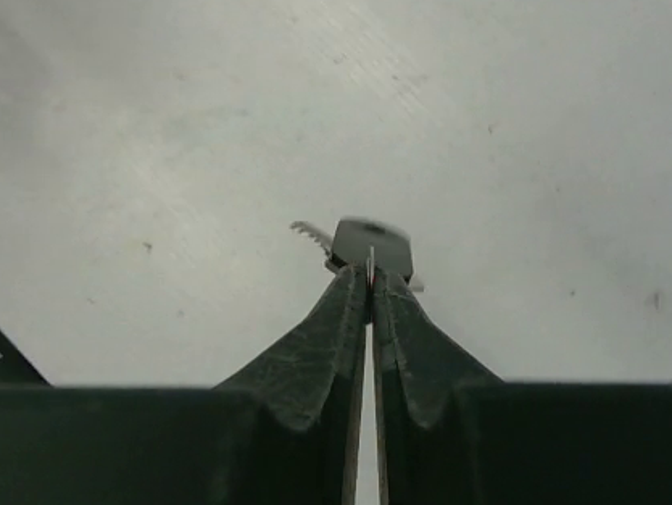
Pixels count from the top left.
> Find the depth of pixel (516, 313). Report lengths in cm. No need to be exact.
around 38 cm
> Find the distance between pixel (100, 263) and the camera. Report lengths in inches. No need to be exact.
around 16 in
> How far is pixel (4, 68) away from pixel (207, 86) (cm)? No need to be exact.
around 13 cm
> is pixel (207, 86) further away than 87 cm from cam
no
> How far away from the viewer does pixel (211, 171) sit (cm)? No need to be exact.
around 39 cm
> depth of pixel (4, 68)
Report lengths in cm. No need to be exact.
around 40 cm
